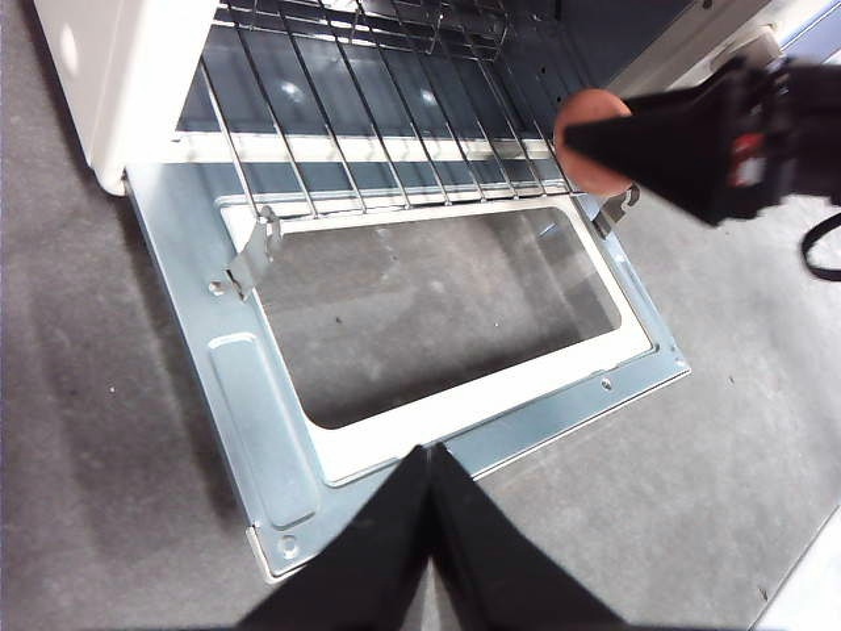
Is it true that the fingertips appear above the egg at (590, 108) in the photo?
no
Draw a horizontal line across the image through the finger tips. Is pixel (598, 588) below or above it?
below
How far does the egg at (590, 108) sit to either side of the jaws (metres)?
0.081 metres right
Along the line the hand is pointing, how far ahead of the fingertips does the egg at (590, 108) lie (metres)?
0.223 metres
